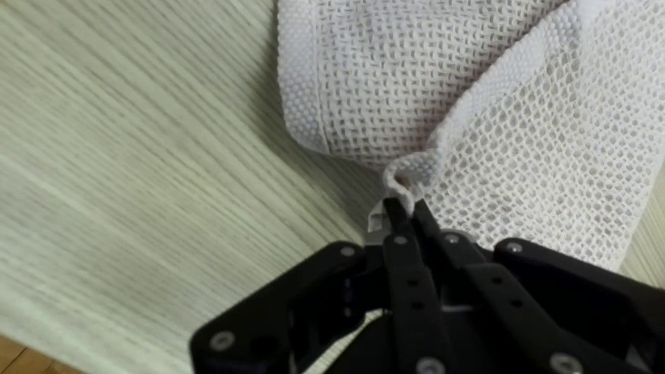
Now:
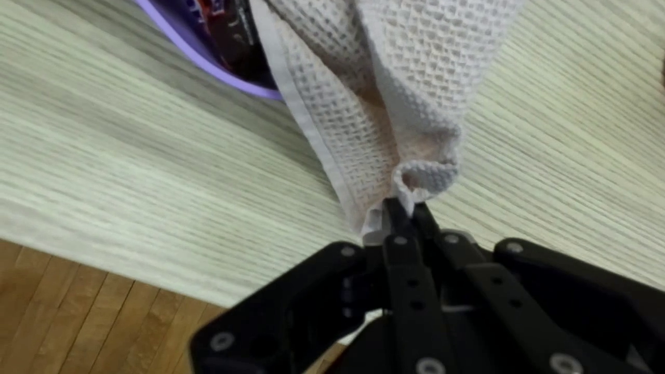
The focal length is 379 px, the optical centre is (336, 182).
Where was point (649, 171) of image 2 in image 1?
out of view
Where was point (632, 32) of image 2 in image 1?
hidden
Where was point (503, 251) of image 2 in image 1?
on the gripper
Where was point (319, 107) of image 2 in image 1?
hidden
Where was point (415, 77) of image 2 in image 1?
hidden
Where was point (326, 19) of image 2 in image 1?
hidden
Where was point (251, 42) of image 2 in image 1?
hidden
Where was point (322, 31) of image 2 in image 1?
hidden
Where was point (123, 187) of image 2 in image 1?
out of view
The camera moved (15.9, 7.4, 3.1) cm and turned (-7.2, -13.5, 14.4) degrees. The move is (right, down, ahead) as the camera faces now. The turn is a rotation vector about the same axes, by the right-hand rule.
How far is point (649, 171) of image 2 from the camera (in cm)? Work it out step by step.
Same point in image 1: out of view, so can't triangulate
Estimated depth ≈ 25.9 cm
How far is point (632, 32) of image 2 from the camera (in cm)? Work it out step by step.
Same point in image 1: hidden, so can't triangulate
Estimated depth ≈ 23.7 cm
